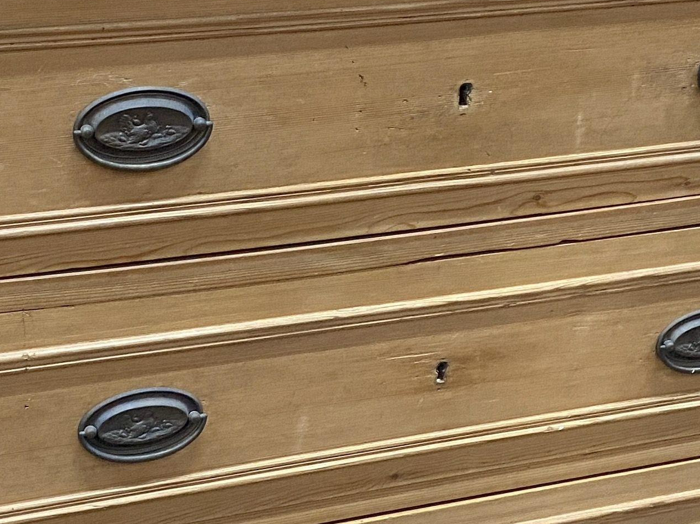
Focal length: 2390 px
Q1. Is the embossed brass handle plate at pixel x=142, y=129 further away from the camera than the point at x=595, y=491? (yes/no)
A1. No.

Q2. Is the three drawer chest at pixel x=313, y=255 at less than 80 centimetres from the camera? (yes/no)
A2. No.

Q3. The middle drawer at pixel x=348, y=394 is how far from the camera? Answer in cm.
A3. 190.6 centimetres or so.

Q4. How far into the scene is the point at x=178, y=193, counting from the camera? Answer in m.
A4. Estimated at 1.765 metres.

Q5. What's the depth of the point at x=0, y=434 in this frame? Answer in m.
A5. Close to 1.799 metres.

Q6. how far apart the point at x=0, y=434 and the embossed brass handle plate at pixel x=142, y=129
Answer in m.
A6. Best guess: 0.259 metres.

